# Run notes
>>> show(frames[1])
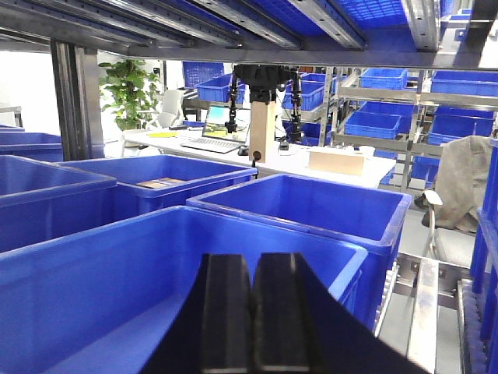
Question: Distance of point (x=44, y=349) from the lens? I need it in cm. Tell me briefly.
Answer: Around 43.2 centimetres.

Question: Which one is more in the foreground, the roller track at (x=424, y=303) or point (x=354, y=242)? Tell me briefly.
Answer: Point (x=354, y=242) is nearer the lens.

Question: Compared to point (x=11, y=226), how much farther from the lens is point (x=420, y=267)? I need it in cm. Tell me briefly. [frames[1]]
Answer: Roughly 33.7 centimetres farther from the camera.

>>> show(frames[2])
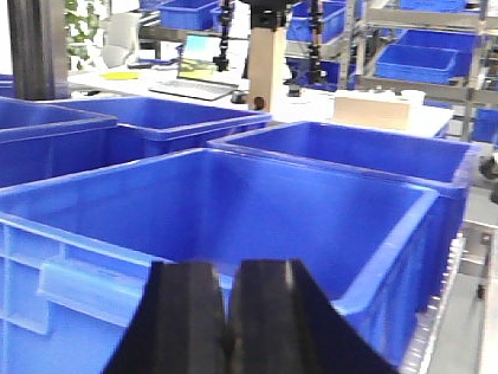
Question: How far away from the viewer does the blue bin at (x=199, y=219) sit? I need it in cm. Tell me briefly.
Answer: Roughly 78.7 centimetres from the viewpoint.

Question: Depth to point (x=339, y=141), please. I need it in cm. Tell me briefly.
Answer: About 114.3 centimetres.

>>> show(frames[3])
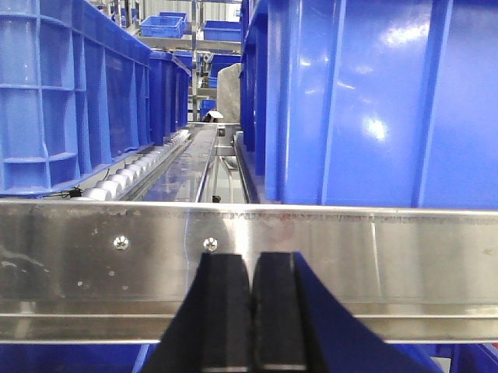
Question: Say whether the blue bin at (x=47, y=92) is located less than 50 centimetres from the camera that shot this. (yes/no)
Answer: Yes.

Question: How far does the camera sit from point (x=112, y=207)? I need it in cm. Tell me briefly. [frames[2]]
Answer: Roughly 60.2 centimetres from the viewpoint.

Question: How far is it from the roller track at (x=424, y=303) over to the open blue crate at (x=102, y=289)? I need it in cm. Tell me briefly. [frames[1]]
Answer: That's roughly 56.8 centimetres.

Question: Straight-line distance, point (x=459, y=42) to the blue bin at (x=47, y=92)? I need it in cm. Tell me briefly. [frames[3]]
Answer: Looks like 29.4 centimetres.

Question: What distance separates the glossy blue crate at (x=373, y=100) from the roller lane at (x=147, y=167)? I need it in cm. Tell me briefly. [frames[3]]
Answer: Approximately 36.7 centimetres.

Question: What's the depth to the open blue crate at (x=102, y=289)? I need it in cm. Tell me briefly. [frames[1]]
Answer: Its depth is about 49.7 centimetres.

